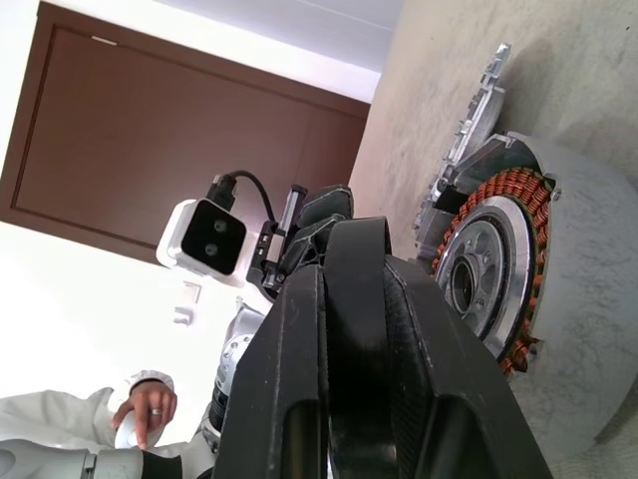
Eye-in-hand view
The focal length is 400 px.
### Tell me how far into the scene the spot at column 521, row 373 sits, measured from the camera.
0.106 metres.

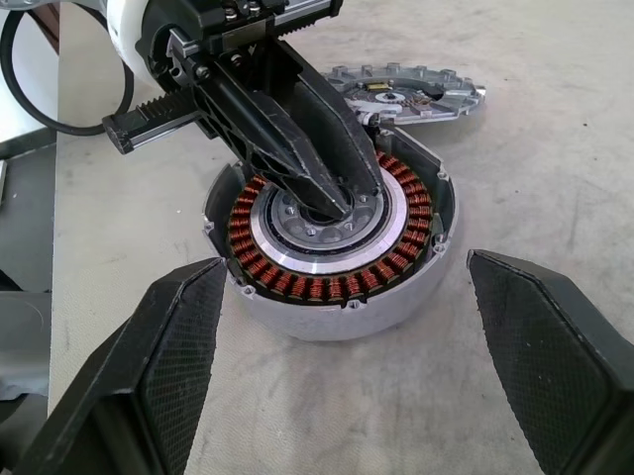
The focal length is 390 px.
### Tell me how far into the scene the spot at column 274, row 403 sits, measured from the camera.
0.131 metres.

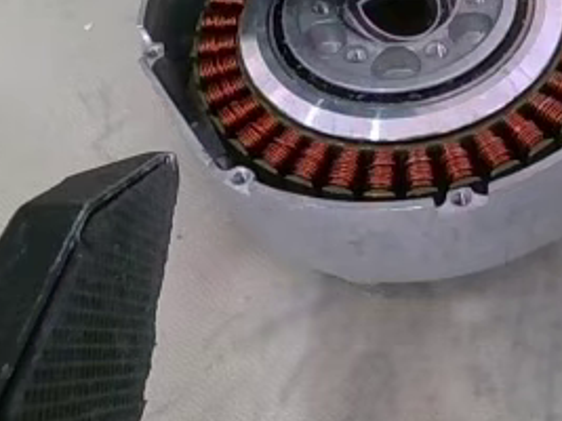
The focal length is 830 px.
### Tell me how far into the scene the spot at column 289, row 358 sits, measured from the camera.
0.145 metres.

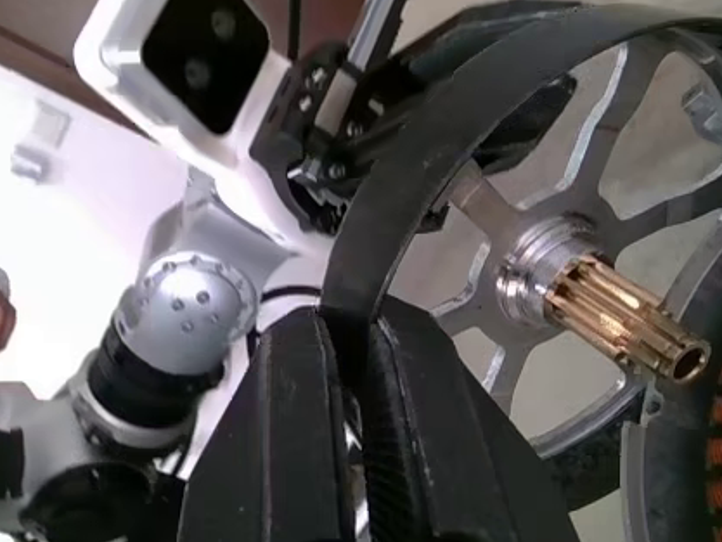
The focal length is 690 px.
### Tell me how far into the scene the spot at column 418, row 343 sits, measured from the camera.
0.079 metres.

